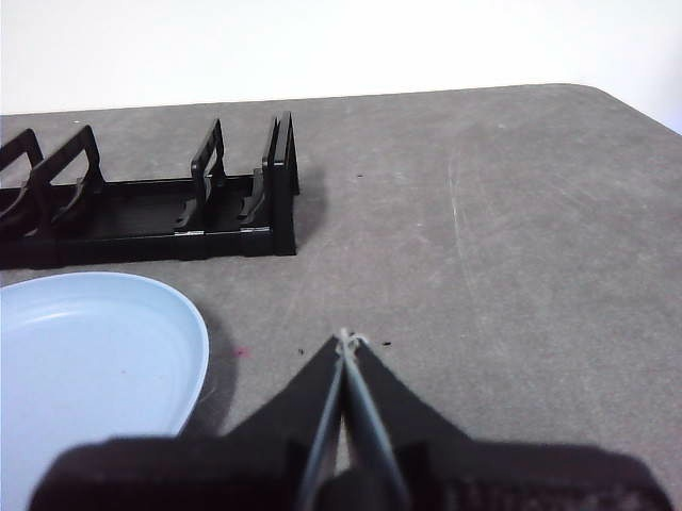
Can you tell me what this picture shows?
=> A gripper points over a worn grey tabletop that holds a pale blue plate and a black rack with upright dividers, with a plain white background behind.
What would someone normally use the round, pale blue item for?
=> It's a plate, normally used for serving or holding food.
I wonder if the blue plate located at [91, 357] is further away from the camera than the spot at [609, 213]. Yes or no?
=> No
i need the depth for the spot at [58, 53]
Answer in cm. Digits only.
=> 66
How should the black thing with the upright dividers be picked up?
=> Hold it firmly by its solid base and keep it level, rather than pulling on the thin uprights.
